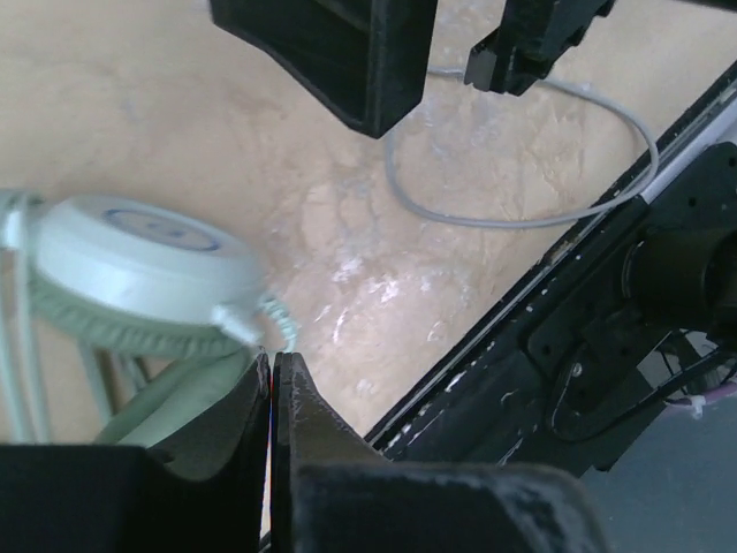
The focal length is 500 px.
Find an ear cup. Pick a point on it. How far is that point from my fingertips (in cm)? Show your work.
Where the fingertips would meet: pixel (283, 365), depth ≈ 14.8 cm
Ear cup: pixel (120, 333), depth ≈ 19.4 cm
Ahead = object depth - fingertip depth = 19.4 - 14.8 = 4.6 cm
Right of the fingertips ≈ -6.6 cm
Down from the fingertips ≈ -0.4 cm
Distance = √(ahead² + right² + down²) = √(4.6² + (-6.6)² + (-0.4)²) = 8.1 cm
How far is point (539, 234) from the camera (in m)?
0.320
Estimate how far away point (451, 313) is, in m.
0.312
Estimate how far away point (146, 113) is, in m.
0.271
